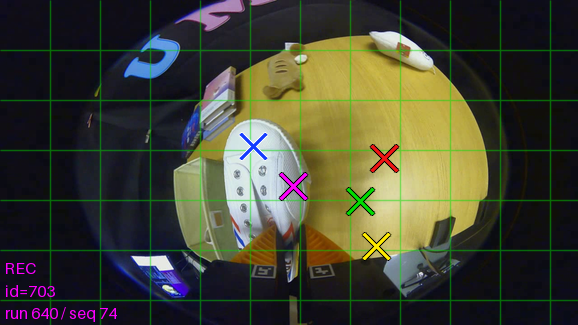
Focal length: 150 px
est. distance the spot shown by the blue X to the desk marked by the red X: 9 inches
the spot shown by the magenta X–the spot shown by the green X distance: 7 inches
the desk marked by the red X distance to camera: 9 inches
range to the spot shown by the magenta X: 5 inches
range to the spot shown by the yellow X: 9 inches
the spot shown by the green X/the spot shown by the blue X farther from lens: the spot shown by the green X
